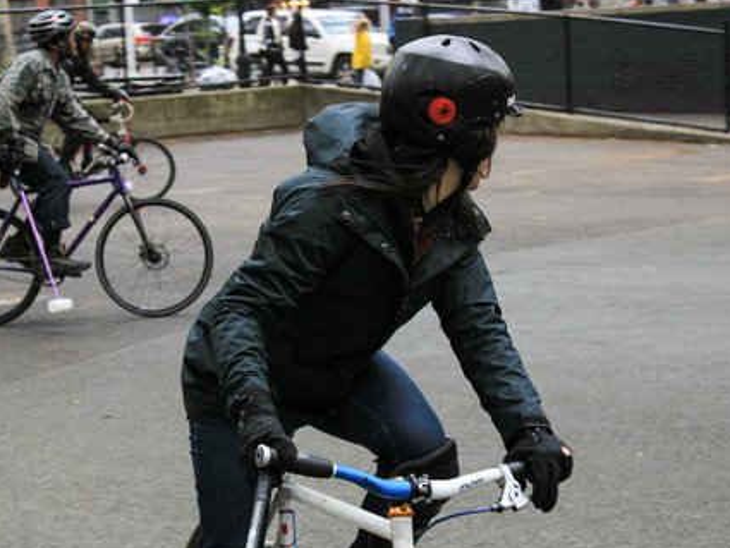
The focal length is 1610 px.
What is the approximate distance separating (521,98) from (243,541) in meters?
19.9

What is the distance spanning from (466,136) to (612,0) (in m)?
23.1

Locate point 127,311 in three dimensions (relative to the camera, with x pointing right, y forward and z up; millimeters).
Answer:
(-1439, 9747, -229)

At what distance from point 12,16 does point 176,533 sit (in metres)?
17.2

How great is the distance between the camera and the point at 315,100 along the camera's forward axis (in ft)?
78.4

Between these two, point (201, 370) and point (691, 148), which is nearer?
point (201, 370)

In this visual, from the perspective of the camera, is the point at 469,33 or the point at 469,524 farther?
the point at 469,33

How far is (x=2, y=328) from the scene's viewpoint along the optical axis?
9384mm

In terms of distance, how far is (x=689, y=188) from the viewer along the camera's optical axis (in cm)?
1556

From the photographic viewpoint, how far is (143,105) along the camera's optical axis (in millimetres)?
22308

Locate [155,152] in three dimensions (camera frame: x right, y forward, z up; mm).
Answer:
(-2080, 15966, 1211)

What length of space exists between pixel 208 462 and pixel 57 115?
6617 mm

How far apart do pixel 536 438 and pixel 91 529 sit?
2731 mm

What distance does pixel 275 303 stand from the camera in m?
3.08

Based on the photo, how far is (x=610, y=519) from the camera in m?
5.35

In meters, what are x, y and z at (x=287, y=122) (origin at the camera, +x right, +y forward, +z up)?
(-1.14, 23.88, 2.24)

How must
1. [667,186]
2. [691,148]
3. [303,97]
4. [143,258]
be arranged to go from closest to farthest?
[143,258], [667,186], [691,148], [303,97]

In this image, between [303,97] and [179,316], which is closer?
[179,316]

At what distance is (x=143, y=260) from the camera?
9.60 meters

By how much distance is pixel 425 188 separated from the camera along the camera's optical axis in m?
3.11

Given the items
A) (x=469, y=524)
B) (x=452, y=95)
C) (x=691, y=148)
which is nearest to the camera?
(x=452, y=95)

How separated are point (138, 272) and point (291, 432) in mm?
6323

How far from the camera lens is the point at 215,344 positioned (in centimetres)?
306
